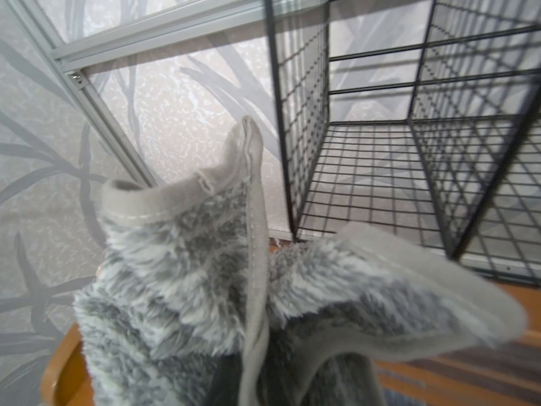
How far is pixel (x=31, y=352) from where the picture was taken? 366 mm
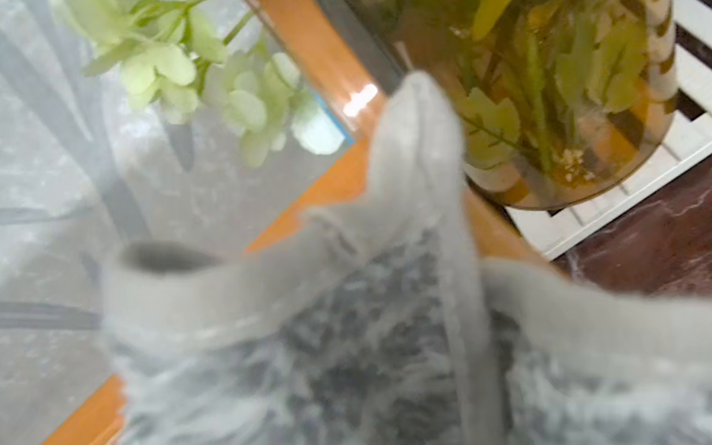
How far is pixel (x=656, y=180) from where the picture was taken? 278 mm
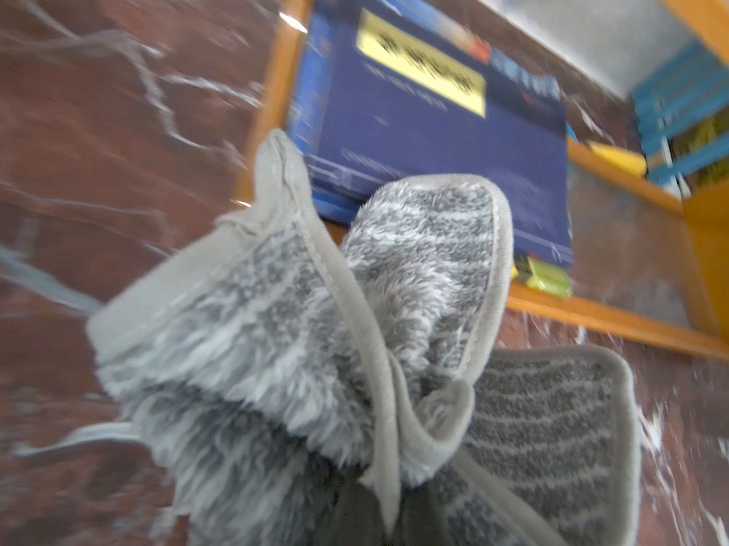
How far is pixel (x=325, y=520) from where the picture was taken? 75 mm
